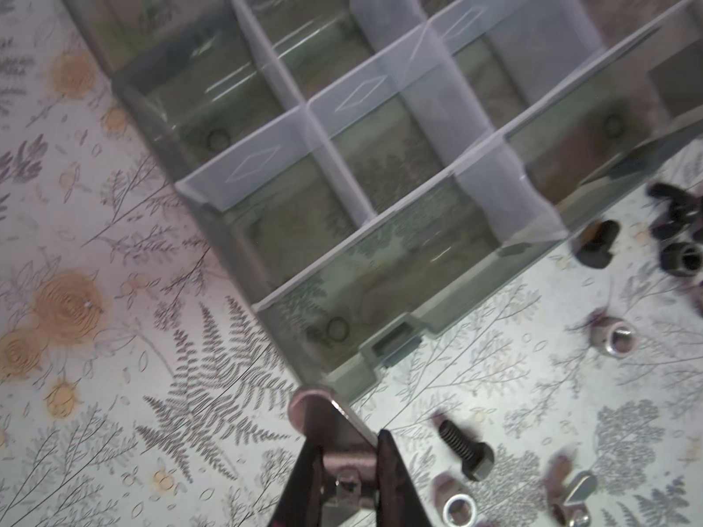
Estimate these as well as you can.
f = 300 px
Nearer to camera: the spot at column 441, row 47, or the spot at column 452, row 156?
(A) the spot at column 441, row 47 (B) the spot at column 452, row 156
A
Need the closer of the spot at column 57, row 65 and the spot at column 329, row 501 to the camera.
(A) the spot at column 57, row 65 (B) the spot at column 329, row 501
B
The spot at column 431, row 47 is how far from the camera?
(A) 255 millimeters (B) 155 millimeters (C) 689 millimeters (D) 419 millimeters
B
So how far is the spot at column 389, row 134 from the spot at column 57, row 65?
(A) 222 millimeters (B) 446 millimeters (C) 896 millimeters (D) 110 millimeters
A
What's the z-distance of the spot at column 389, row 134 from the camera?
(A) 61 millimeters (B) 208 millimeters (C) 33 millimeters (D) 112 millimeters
B
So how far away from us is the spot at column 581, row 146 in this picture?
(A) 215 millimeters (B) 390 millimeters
A
